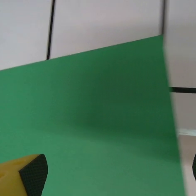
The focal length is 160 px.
How far is the green sheet located at [87, 129] displaced sideways from the gripper fingers (cm)?
left by 2.6 cm
